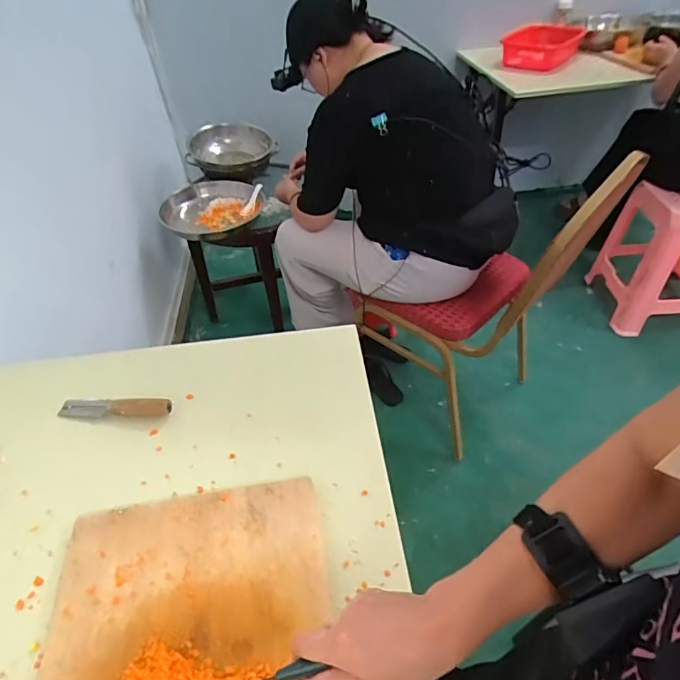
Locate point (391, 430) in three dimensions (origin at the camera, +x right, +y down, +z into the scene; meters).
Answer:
(0.160, 0.281, 1.491)

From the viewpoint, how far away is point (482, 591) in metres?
0.345

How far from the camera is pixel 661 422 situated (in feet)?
1.101

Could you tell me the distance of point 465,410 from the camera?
147.0 centimetres

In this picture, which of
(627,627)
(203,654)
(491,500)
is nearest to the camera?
(627,627)

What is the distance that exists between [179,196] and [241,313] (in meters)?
0.528

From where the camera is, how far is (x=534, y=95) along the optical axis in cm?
166.3

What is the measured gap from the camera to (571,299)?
186.0 cm

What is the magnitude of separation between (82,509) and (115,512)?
5.8 centimetres

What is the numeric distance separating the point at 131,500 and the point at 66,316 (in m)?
2.000

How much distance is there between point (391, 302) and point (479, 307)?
0.226m

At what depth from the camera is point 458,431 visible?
1364 millimetres

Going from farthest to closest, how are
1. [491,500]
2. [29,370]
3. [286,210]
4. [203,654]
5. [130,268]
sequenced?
[130,268] > [286,210] > [491,500] > [29,370] > [203,654]

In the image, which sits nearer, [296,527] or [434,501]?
[296,527]

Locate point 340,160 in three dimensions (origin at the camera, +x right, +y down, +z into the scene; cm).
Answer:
(0.1, -44.0, 118.0)

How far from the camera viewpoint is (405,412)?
1.544m

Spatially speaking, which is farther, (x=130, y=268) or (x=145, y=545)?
(x=130, y=268)

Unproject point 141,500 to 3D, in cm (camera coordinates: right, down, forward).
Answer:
(-24.4, 19.7, 59.3)

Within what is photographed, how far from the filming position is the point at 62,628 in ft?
1.561

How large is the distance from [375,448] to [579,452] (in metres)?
1.033

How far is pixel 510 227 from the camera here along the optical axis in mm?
1194

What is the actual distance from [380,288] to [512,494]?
0.669 m

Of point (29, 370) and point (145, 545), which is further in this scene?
point (29, 370)
